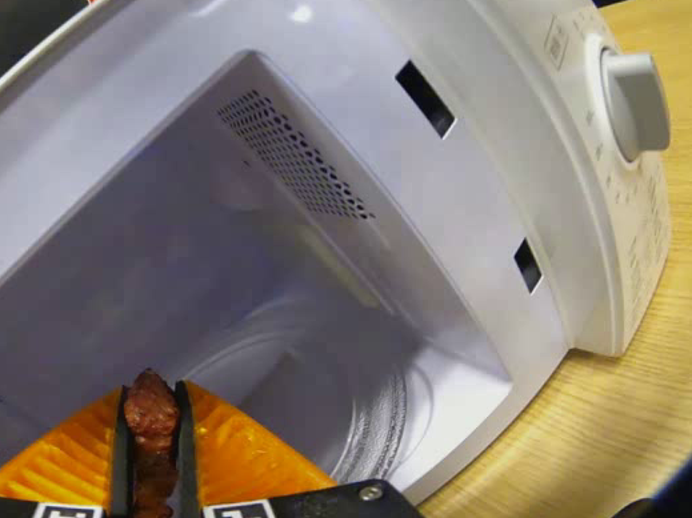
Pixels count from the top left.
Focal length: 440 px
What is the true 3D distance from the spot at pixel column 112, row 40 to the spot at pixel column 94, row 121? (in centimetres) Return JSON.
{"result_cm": 2.0}

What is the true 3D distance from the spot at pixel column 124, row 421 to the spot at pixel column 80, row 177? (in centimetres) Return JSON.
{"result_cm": 8.1}

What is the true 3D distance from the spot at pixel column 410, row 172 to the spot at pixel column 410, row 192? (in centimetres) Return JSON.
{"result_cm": 0.6}

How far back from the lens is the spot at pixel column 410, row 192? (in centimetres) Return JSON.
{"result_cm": 10.8}

